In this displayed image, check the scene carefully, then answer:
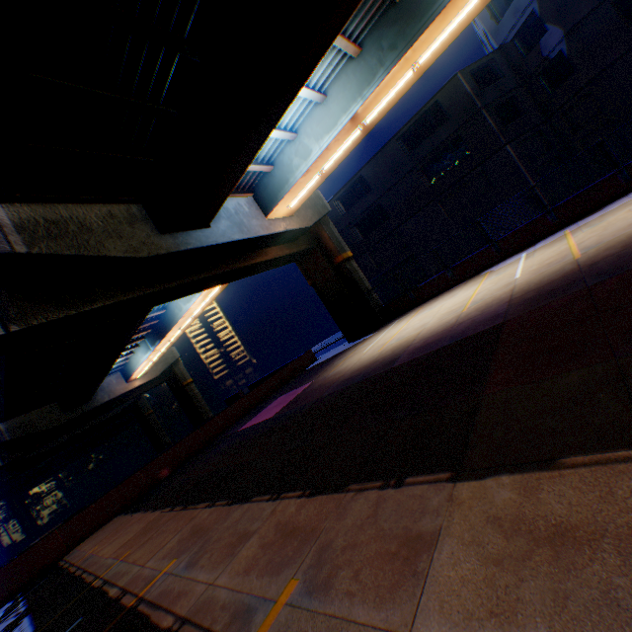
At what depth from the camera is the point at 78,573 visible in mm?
8070

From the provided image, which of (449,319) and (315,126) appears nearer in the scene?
(449,319)

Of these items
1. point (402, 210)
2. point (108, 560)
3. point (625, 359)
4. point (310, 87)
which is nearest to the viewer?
point (625, 359)

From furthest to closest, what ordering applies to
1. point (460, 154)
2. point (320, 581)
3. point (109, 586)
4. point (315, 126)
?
point (460, 154) → point (315, 126) → point (109, 586) → point (320, 581)

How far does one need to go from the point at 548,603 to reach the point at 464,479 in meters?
1.29

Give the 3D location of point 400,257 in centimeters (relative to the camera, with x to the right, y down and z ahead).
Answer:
(750, -522, 2806)

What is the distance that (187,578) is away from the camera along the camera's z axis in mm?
4480

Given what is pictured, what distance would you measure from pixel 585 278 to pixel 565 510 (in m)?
5.62

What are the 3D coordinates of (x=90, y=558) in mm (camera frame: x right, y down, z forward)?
(-6248, 6713, 8750)

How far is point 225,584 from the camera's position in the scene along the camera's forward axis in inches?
149

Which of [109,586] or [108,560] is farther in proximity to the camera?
[108,560]

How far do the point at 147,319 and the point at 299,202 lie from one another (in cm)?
1506

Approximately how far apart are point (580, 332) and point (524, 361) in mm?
801

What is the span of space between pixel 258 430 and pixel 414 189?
73.9 feet

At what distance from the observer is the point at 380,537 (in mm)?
2990

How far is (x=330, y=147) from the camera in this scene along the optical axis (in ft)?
40.6

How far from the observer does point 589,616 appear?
5.31 feet

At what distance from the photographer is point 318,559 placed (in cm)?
322

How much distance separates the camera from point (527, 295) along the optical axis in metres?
7.29

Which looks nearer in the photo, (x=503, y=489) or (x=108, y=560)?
(x=503, y=489)

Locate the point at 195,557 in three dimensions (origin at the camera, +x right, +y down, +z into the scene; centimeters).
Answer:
(-189, 378, 494)

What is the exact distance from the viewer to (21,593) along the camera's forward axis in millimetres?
9742

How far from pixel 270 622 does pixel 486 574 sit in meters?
1.99
